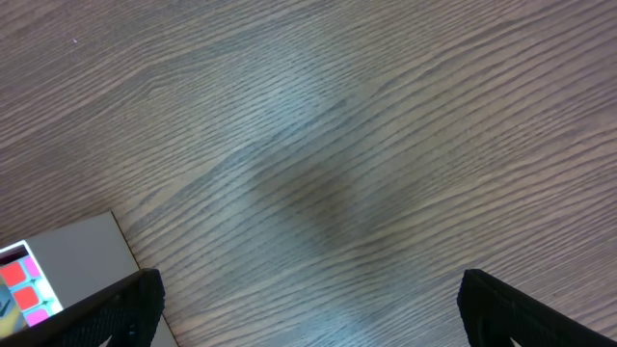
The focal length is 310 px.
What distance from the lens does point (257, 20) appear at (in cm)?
27.6

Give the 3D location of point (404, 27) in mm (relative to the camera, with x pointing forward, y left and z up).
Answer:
(279, -89, 130)

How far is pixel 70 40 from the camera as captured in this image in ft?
0.90

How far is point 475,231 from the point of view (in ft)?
0.96

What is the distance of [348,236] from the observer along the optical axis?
29.1 cm

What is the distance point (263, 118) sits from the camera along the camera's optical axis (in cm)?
28.2

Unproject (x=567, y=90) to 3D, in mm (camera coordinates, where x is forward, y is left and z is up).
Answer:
(286, -241, 76)

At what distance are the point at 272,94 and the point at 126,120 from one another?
0.13m

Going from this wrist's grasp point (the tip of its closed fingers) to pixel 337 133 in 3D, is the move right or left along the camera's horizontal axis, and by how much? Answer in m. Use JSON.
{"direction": "right", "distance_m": 0.029}

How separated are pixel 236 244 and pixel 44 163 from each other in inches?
7.42

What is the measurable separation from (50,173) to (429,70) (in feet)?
1.17

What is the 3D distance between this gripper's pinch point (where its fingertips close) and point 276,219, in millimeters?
196

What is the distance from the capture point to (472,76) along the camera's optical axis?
0.28m

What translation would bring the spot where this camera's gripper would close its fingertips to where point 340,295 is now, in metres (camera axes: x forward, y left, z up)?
(0.200, -0.033, -0.082)

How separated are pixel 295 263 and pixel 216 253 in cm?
7.4

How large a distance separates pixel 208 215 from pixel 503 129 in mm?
283

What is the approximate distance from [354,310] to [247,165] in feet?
0.56

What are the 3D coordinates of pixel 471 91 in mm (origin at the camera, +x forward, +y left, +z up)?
(284, -152, 74)

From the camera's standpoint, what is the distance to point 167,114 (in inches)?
11.03

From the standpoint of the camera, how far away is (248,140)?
283mm

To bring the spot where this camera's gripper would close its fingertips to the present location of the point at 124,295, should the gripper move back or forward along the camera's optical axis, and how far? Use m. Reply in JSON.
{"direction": "back", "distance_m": 0.017}

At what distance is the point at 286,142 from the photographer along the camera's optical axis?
11.18 inches
